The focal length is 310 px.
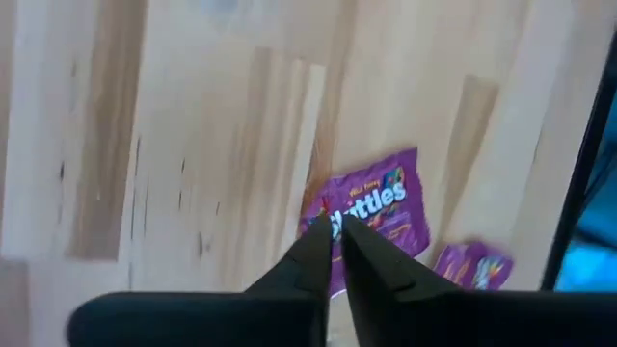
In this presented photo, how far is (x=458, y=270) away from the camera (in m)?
0.22

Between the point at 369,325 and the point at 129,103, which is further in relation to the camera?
the point at 129,103

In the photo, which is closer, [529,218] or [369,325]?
[369,325]

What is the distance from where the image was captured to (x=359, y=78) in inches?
6.83

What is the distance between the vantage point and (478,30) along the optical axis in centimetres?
19.5

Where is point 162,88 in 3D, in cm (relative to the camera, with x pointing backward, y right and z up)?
(-14.2, -6.8, 4.0)

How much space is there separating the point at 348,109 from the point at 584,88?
0.667 feet

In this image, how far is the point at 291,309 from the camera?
0.115ft

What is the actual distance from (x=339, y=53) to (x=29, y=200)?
160 mm

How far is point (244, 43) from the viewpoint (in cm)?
15.0

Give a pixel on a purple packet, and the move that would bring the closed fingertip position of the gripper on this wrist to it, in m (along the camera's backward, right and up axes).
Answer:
(379,214), offset (-0.081, 0.032, -0.004)

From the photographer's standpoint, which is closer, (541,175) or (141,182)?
(141,182)

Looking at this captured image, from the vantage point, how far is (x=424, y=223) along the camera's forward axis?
207 millimetres

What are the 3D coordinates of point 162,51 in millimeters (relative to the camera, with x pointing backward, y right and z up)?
(-139, -66, 56)

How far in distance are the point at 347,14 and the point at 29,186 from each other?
169 mm

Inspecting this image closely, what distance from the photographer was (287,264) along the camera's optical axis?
0.227ft

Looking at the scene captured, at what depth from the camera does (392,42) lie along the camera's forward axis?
0.18m

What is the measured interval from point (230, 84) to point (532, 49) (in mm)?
206
